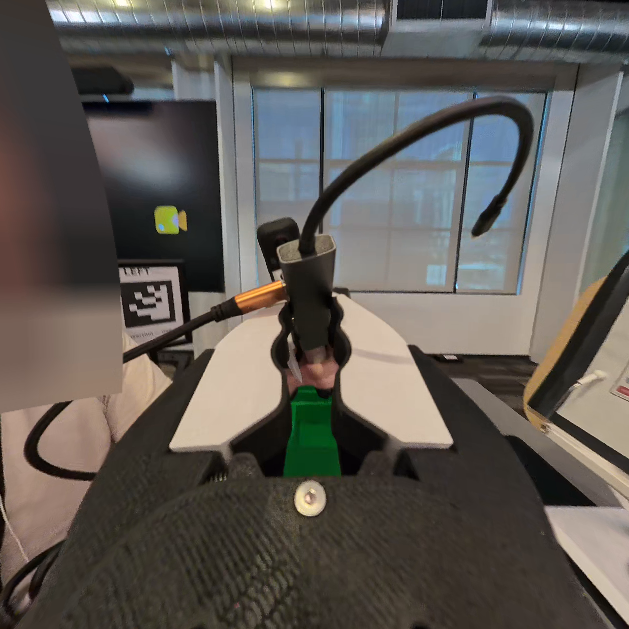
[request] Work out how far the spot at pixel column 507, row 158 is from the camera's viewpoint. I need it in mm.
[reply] It's about 2794 mm away.
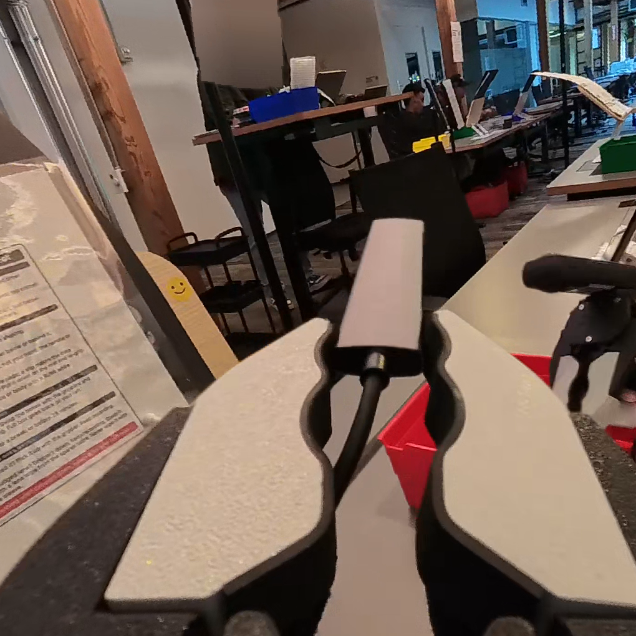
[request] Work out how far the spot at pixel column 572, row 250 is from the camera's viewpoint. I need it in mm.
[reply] It's about 1314 mm away.
